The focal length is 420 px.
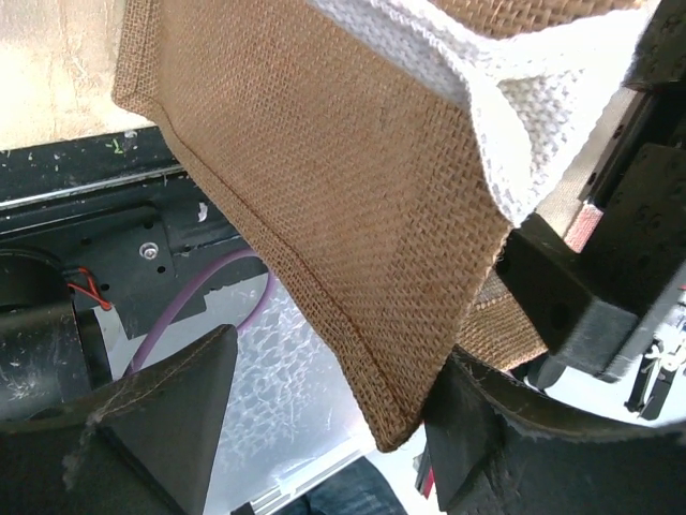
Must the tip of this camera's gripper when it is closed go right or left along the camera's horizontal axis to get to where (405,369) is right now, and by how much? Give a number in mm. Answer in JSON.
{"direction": "right", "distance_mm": 22}

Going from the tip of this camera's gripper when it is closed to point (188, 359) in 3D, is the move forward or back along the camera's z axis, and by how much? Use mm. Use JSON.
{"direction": "back", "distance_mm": 44}

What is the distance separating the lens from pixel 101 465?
0.06 m

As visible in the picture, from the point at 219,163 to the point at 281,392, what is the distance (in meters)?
0.39

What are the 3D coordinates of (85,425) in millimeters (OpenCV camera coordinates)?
(-40, 25, 62)

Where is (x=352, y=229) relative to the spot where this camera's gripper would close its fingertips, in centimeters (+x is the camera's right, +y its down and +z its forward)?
(0.9, -3.3, -3.8)

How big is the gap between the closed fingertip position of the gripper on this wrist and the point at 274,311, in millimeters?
284

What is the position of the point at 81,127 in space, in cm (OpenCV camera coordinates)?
(-16.1, -8.1, 25.0)

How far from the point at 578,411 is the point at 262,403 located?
47.0cm

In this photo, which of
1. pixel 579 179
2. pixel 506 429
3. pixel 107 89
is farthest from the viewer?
pixel 107 89

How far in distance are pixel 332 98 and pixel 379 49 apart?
0.072ft

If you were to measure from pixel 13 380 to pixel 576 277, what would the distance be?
21.2 cm

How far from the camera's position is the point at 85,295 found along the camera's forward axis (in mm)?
300

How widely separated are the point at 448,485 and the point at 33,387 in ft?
0.56

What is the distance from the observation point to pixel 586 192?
0.578 feet

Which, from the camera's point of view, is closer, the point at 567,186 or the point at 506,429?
the point at 506,429

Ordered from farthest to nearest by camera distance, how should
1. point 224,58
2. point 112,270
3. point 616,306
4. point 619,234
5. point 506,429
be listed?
point 112,270
point 224,58
point 619,234
point 616,306
point 506,429

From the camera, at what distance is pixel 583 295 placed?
108 millimetres

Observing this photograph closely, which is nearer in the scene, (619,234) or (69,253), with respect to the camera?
(619,234)

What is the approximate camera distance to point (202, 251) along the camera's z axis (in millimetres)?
338

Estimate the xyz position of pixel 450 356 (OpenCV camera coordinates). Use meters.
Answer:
(0.026, 0.025, 0.107)

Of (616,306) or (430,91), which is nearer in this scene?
(430,91)

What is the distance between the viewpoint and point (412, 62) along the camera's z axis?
0.08 m

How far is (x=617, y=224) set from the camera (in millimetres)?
127

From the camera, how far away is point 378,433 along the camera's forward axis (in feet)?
0.36

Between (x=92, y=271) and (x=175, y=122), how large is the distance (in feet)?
0.51

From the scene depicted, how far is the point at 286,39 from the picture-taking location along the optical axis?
0.12 metres
